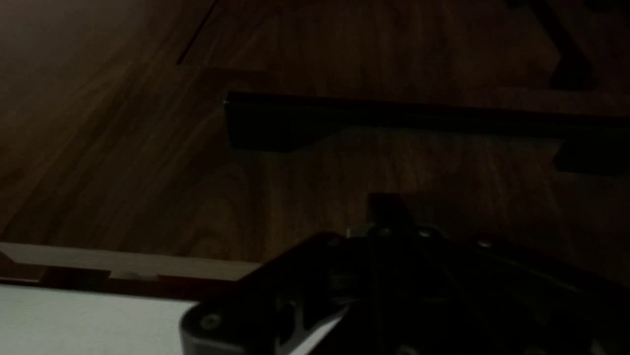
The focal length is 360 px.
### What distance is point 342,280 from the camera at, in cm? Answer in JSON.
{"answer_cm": 12.1}

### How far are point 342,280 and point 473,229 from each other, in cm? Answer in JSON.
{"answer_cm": 9.9}

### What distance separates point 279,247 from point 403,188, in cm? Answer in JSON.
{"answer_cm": 7.6}

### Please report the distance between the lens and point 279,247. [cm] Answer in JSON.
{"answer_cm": 17.9}

